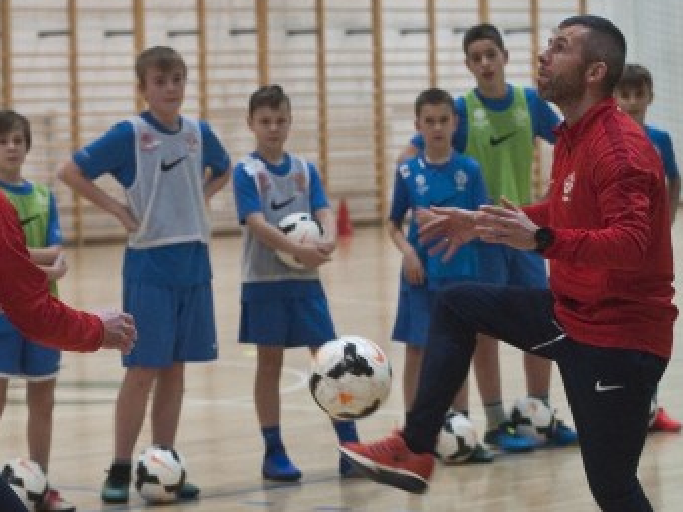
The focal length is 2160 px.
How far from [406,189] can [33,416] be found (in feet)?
6.71

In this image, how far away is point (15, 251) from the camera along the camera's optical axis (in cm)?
463

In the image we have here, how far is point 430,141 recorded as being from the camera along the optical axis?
9368mm

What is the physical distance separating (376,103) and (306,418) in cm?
1504

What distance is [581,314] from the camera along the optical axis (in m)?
5.77

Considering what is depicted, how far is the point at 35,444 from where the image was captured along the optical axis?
847 centimetres

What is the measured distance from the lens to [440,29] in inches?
1052

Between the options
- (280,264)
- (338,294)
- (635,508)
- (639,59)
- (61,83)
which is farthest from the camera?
(639,59)

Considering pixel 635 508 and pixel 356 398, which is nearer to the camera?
pixel 635 508

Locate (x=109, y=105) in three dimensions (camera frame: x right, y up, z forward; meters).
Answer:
(-2.60, 1.69, 24.10)

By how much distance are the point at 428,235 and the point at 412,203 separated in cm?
407

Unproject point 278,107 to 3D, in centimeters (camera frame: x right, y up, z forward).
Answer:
(-26, 61, 887)

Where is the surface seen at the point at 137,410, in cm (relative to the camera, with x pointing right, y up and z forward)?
(-82, -62, 866)

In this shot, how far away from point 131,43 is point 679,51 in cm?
794

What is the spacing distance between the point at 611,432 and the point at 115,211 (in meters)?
3.26

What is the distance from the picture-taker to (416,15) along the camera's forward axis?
2649 cm

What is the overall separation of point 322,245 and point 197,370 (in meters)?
4.53

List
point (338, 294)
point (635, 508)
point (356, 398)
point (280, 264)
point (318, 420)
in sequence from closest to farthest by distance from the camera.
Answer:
point (635, 508)
point (356, 398)
point (280, 264)
point (318, 420)
point (338, 294)

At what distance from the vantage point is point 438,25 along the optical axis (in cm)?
2673

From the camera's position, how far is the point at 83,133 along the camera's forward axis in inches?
932

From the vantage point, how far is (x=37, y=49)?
23.3 meters

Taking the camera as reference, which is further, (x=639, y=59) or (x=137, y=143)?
(x=639, y=59)

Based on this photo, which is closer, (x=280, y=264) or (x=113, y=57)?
(x=280, y=264)
